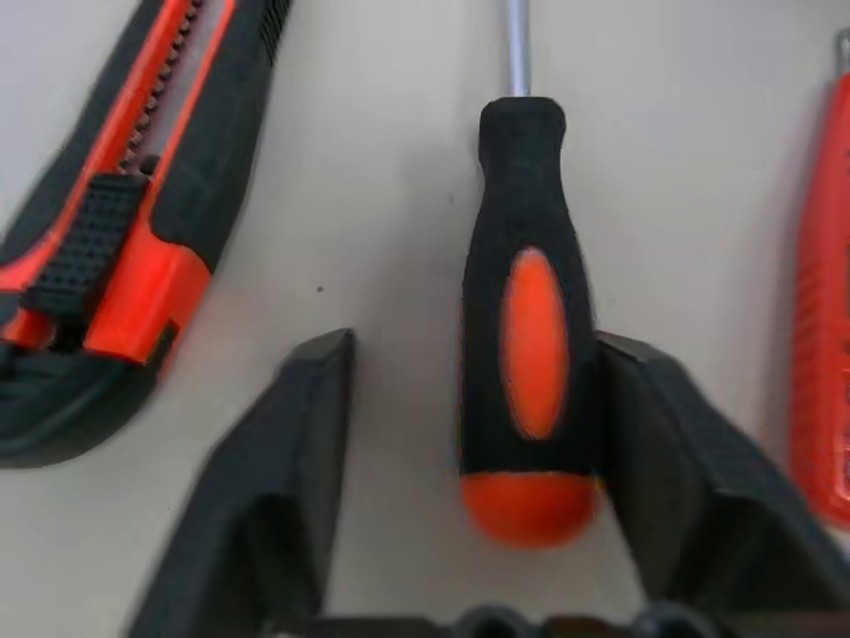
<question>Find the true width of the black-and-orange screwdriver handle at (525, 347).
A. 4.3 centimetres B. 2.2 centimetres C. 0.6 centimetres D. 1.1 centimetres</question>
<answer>B</answer>
